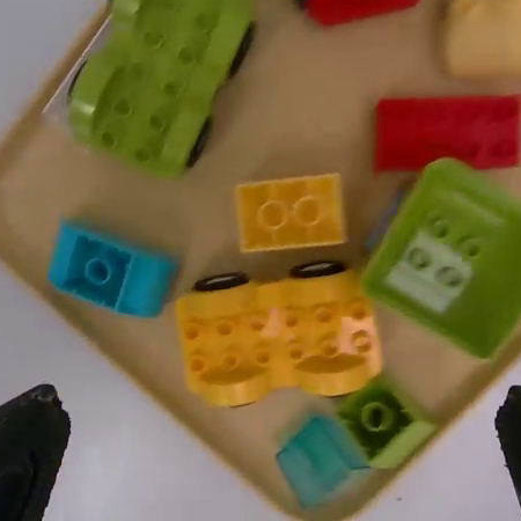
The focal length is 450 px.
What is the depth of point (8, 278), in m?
0.253
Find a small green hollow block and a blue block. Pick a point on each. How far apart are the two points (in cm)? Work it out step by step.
Small green hollow block: at (467, 255), depth: about 20.7 cm
Blue block: at (124, 278), depth: about 22.4 cm
Difference across the image: about 16.4 cm
Depth difference = 22.4 - 20.7 = 1.7 cm
Distance = sqrt(difference across the image^2 + depth difference^2) = sqrt(16.4^2 + 1.7^2) = 16.5 cm
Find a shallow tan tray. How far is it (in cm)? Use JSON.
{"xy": [294, 115], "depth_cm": 22.9}
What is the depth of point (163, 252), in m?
0.243
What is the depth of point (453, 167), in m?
0.183
